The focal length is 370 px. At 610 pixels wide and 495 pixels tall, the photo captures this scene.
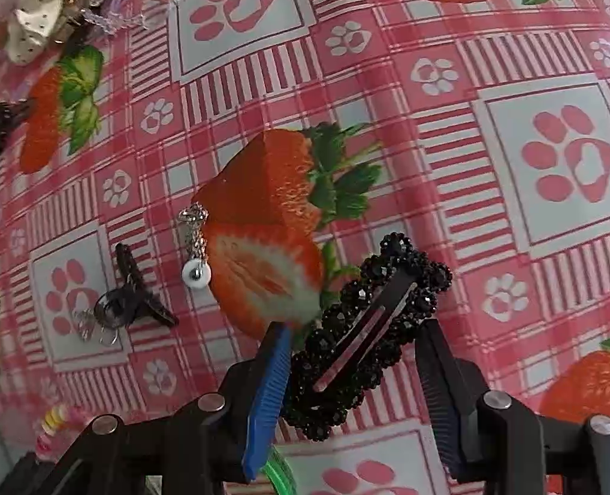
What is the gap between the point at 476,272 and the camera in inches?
5.21

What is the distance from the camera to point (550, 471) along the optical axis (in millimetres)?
57

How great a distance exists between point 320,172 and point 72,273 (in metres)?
0.145

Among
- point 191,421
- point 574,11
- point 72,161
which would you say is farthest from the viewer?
point 72,161

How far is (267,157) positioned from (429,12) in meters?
0.101

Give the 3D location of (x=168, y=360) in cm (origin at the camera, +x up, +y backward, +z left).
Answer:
(-5.2, -16.0, 6.5)

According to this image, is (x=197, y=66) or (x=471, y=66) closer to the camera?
(x=471, y=66)

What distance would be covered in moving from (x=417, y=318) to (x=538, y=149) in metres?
0.088

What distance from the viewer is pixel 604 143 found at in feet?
0.395

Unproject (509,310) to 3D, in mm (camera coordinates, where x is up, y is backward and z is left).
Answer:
(-26, -129, -81)

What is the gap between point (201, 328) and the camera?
15.6 centimetres

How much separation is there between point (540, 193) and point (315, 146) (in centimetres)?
9.5

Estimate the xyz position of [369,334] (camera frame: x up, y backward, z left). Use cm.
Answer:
(-3.0, -12.4, -2.2)

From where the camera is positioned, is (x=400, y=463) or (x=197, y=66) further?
(x=197, y=66)

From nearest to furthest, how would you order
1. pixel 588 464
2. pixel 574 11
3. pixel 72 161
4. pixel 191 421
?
1. pixel 588 464
2. pixel 191 421
3. pixel 574 11
4. pixel 72 161

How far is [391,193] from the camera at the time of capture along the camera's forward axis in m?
0.140

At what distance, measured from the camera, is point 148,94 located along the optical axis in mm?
167

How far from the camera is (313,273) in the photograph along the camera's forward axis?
0.146 metres

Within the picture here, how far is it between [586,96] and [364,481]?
20.4 cm

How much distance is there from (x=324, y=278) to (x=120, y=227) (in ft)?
0.341

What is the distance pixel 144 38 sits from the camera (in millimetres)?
169

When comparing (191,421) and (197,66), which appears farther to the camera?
(197,66)

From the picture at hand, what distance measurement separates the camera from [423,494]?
134 mm
